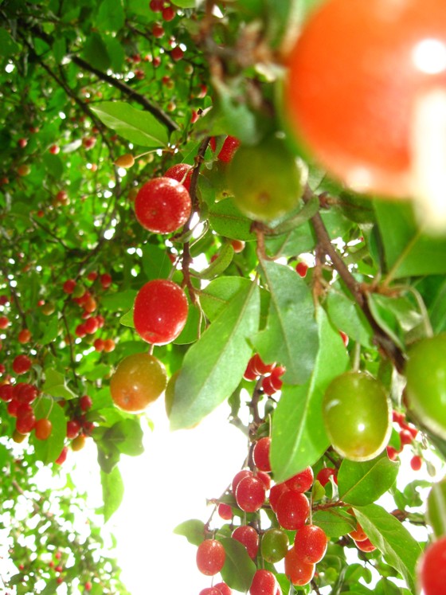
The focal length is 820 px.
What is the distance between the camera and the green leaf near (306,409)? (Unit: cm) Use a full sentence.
The image puts the green leaf near (306,409) at a depth of 18.6 centimeters.
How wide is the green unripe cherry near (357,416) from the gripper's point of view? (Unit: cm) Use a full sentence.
The real width of the green unripe cherry near (357,416) is roughly 1.4 centimeters.
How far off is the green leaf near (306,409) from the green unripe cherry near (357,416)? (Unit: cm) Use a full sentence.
A string stretched from the green unripe cherry near (357,416) to the green leaf near (306,409) would measure 2.3 centimeters.
